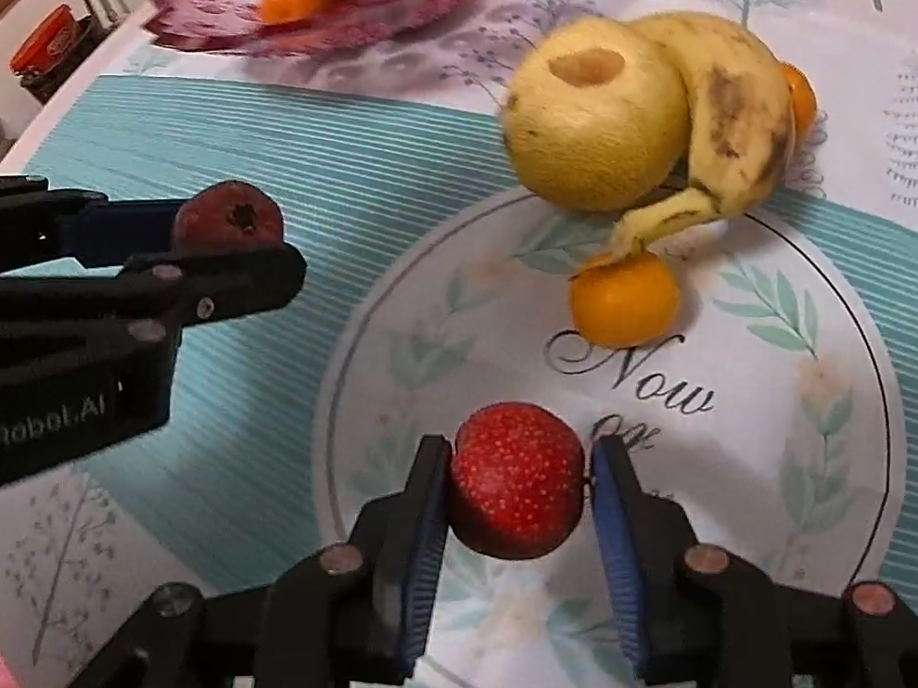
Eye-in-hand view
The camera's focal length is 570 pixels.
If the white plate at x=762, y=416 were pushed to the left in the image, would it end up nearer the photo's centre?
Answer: yes
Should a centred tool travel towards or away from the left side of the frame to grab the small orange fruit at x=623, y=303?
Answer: away from
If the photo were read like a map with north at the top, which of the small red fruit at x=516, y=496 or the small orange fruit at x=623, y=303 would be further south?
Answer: the small red fruit
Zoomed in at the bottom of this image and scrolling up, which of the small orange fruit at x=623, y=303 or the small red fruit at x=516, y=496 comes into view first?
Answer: the small red fruit
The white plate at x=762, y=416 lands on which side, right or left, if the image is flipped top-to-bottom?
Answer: right
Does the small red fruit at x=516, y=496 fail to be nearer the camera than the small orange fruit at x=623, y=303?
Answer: no
